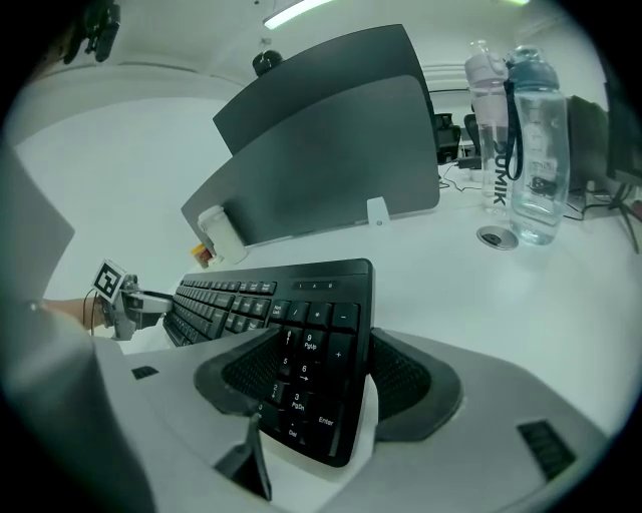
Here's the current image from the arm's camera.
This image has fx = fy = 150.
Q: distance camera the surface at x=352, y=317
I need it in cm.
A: 10
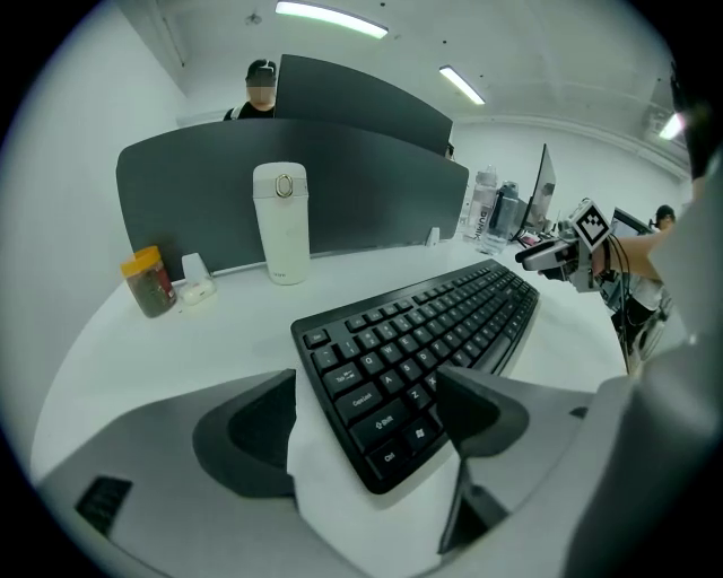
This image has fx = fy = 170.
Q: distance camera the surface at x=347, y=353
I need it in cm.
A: 15
